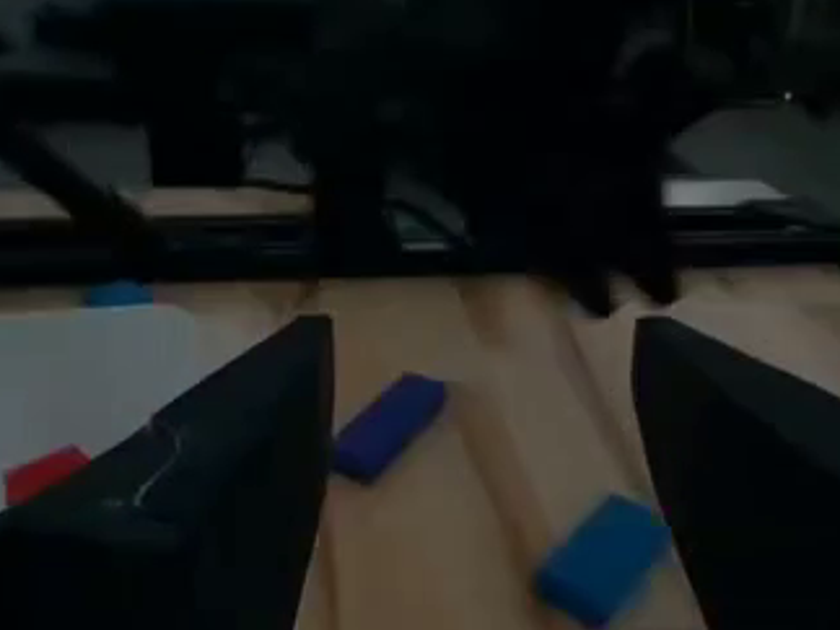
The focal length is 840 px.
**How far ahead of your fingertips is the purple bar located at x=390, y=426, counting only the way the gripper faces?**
24.8 centimeters

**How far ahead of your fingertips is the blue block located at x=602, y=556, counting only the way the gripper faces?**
16.5 centimeters

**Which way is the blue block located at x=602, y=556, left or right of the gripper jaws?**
right

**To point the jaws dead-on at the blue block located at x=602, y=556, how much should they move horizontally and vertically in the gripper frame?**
6.5 centimeters right and 18.9 centimeters down

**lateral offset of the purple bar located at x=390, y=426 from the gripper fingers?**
2.1 centimeters left

